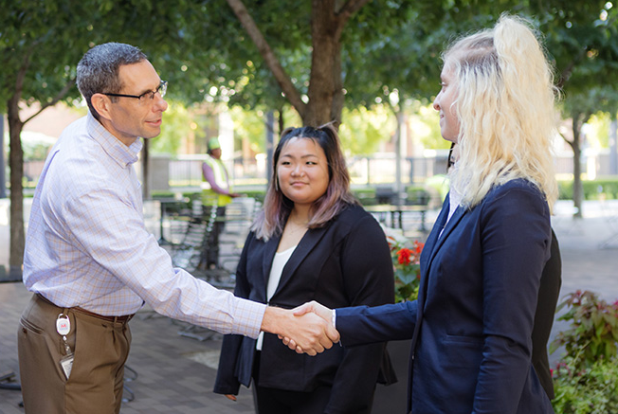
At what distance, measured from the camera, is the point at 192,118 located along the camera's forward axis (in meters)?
39.4

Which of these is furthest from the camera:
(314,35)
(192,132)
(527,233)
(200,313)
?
(192,132)

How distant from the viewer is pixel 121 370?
9.56 ft

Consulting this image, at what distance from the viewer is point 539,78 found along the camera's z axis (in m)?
2.23

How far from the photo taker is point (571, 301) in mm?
4515

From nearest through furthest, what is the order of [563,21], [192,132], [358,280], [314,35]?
[358,280] < [314,35] < [563,21] < [192,132]

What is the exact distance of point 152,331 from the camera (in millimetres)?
9229

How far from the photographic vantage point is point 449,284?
2210 mm

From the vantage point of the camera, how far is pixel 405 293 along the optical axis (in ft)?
16.1

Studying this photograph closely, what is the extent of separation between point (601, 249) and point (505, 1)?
10346mm

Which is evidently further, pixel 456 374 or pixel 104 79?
pixel 104 79

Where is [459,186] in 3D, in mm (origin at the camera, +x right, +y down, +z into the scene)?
(391, -54, 2274)

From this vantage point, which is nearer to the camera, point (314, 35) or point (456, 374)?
point (456, 374)

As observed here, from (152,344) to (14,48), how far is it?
4343 mm

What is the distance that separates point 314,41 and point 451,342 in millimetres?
5110

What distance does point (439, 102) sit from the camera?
7.76 feet

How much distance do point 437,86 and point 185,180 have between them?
22005mm

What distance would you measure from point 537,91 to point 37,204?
162 centimetres

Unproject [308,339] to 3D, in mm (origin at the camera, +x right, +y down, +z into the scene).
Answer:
(-2, 464, 3035)

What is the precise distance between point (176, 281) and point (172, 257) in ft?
26.2

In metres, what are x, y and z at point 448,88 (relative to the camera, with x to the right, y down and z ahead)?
(0.37, -0.32, 2.33)

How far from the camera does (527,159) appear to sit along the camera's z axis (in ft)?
7.19

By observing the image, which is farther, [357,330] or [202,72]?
[202,72]
